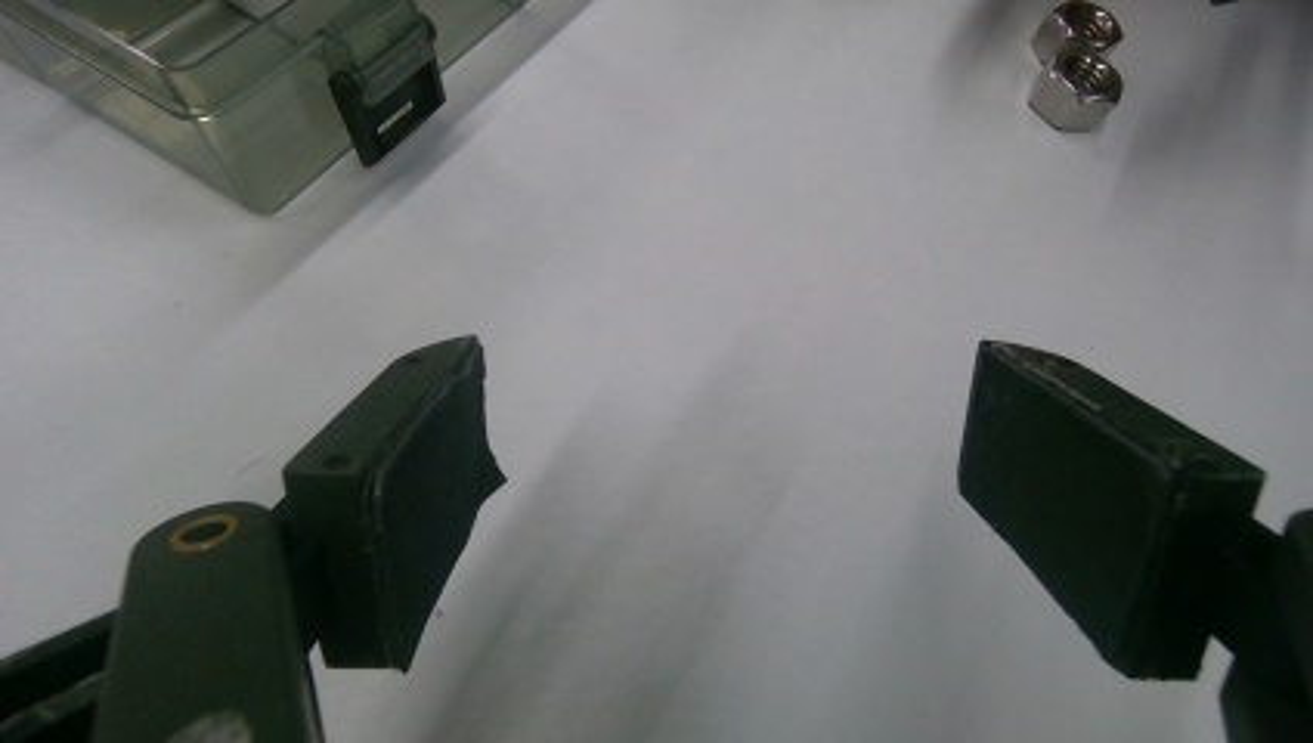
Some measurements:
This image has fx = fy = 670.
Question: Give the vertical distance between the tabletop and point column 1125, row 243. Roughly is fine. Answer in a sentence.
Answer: Its height is 0 mm.

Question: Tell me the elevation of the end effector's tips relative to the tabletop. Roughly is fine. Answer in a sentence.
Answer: I'd estimate 33 mm.

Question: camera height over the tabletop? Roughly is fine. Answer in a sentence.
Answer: The camera is at 132 mm.

